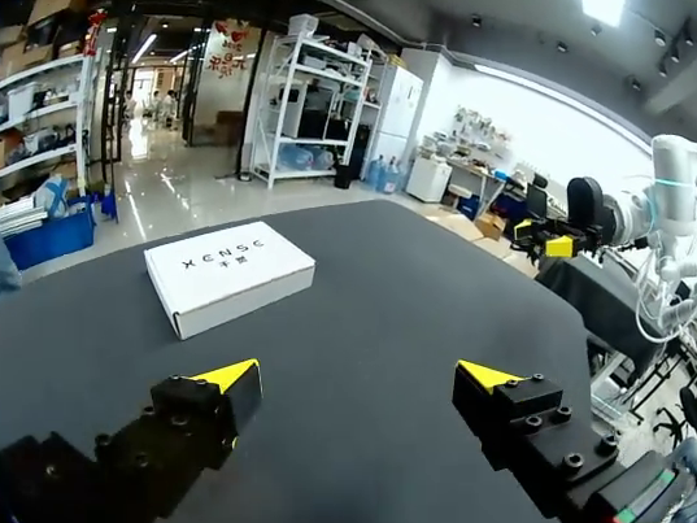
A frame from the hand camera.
The box at pixel 227,274 lies at roughly 11.6 inches from the camera.
The surface at 582,321 is at a depth of 18.6 inches.
The depth of the surface at 183,383 is 2.8 inches.
Relative to the camera, the surface at 395,131 sits at a depth of 159.5 inches.
The distance from the camera to the surface at 478,82 exceeds that to the surface at 460,470 by 144.1 inches.
Seen from the camera, the surface at 403,413 lies at a depth of 9.2 inches.
